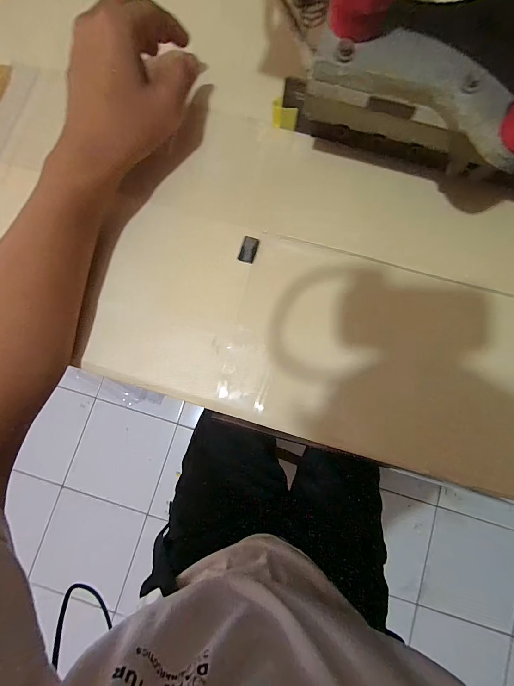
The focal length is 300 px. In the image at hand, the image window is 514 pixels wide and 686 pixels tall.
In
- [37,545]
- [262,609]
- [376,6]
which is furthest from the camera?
[37,545]

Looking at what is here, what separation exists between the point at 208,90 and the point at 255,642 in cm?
51.4

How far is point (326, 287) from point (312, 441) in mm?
129

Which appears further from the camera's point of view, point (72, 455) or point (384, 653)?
point (72, 455)

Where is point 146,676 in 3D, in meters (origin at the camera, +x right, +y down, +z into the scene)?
(-0.083, 0.250, 0.224)

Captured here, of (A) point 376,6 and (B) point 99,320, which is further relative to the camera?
(B) point 99,320

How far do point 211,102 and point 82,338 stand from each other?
0.816 ft

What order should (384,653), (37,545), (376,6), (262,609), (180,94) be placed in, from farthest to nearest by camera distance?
1. (37,545)
2. (262,609)
3. (384,653)
4. (180,94)
5. (376,6)

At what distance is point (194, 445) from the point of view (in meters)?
0.558

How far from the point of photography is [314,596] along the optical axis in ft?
1.180

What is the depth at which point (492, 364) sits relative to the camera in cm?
25.8

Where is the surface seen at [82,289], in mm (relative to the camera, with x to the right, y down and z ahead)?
(-146, -44, 250)

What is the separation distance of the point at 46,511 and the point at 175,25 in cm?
135.1

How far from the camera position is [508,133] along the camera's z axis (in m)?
0.171

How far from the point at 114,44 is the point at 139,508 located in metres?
1.189

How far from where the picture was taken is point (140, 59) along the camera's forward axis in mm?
217

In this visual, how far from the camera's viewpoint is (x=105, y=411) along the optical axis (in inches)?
43.91

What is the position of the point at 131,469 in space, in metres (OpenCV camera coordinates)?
(-0.454, 0.459, 1.086)

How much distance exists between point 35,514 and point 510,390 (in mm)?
1373

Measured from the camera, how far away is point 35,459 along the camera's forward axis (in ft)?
3.443

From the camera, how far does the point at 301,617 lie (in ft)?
1.043

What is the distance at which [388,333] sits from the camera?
26.2cm

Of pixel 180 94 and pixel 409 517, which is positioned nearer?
pixel 180 94
